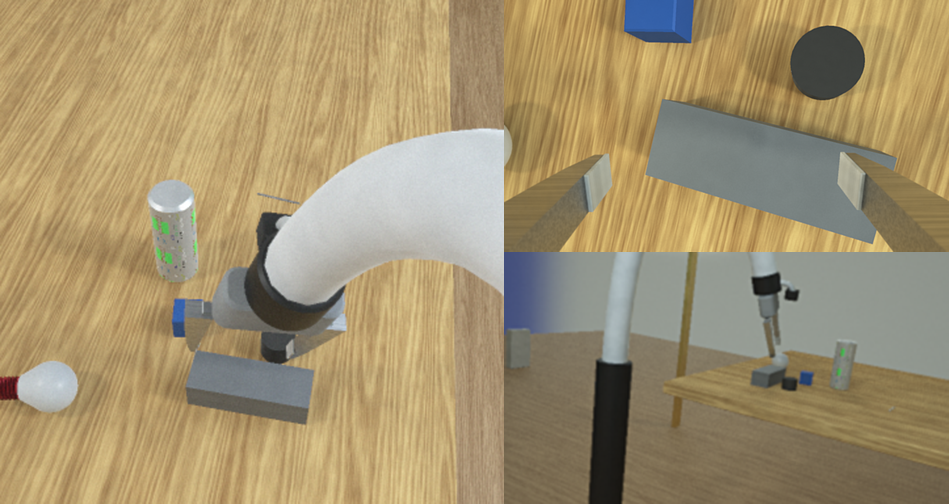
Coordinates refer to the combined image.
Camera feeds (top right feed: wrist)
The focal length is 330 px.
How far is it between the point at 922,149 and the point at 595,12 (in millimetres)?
241

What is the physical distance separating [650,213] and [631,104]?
0.265 feet

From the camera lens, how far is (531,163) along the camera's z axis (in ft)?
0.856

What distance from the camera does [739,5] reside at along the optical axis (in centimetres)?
22.3

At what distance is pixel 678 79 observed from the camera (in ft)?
0.765

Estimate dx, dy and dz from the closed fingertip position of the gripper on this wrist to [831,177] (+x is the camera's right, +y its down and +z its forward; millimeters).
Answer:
(57, 10, 38)

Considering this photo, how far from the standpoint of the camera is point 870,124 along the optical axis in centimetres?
20.7

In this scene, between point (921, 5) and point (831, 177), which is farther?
point (921, 5)

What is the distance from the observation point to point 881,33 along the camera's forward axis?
0.204 m

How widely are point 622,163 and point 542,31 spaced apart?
0.393 feet

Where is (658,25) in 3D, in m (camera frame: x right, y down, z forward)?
(-0.041, -0.060, 0.200)

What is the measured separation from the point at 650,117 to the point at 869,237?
0.158 metres

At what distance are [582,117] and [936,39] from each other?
0.244 meters

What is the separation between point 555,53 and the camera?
254mm

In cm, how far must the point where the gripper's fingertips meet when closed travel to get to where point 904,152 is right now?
12.7

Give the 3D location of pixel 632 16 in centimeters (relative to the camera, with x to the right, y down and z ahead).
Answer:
(-5.7, -6.7, 20.3)

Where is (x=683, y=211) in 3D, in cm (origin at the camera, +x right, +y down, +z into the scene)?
(-3.1, 6.1, 23.5)

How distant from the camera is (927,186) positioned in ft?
0.660

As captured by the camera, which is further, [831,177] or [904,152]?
[904,152]

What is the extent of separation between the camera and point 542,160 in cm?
25.9

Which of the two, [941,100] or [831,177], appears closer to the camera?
[831,177]

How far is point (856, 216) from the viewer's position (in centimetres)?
17.4

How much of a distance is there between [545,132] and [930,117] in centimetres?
26.9
